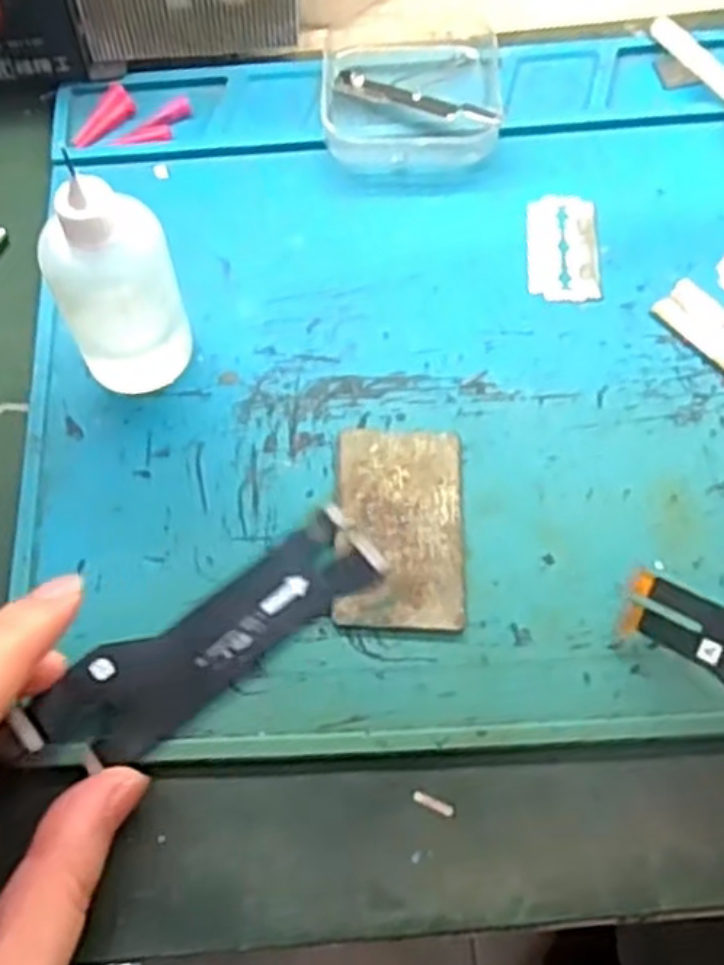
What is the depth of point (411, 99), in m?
0.34
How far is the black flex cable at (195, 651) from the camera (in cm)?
26.3
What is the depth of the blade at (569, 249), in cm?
32.2
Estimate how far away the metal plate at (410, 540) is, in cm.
27.9
